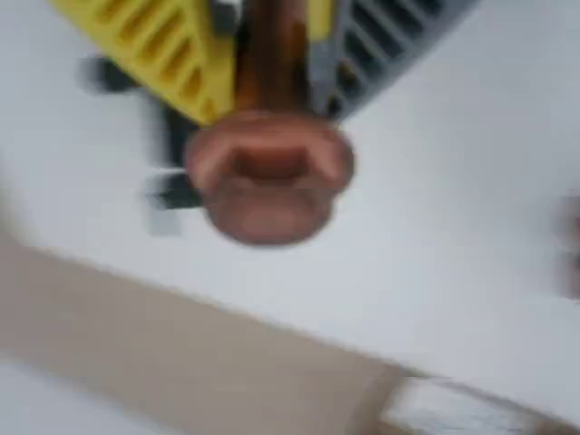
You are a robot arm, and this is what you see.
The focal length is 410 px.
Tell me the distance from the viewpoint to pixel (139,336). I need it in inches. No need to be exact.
Roughly 11 inches.
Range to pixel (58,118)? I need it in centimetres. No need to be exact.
Depth: 37 centimetres.
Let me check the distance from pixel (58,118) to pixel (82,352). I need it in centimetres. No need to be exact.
~21 centimetres
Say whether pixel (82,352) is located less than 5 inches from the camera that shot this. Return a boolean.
False
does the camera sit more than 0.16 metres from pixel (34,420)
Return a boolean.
True
